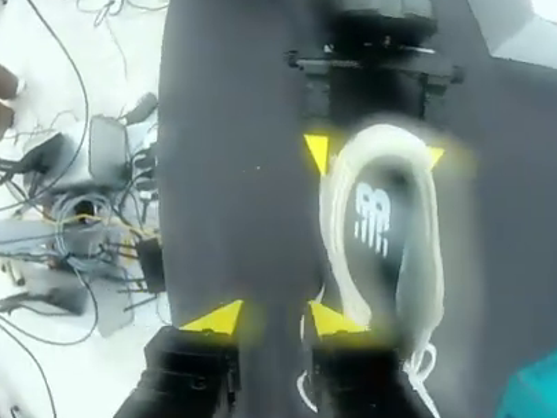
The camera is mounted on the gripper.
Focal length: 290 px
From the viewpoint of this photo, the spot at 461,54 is 9.7in away.
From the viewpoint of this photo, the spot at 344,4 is 5.3in away.
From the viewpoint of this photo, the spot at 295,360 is 10.6in away.
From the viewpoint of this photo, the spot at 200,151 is 11.1in away.
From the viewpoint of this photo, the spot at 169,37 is 11.4in away.
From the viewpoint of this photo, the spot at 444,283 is 9.9in away.
